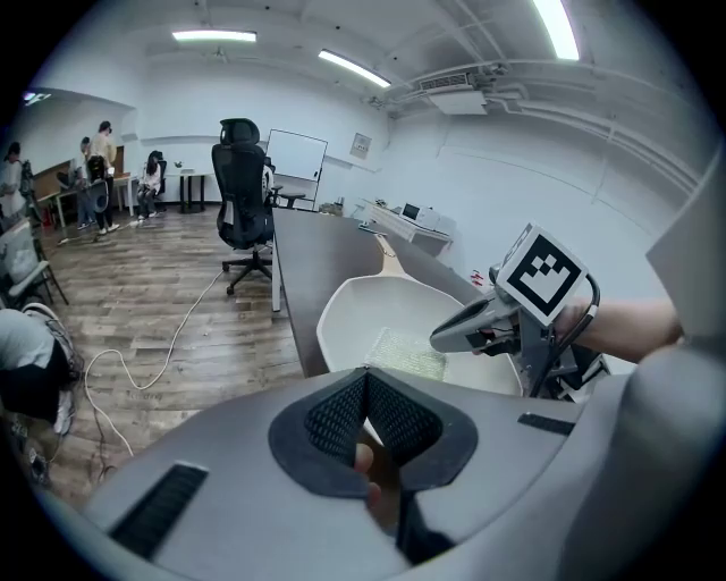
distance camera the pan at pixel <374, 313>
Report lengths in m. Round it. around 0.33 m
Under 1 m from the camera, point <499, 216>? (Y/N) N
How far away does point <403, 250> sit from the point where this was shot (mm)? around 895 mm
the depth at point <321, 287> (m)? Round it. around 0.40 m
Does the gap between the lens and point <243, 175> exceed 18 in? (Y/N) Y
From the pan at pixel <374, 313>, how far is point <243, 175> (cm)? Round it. around 119 cm
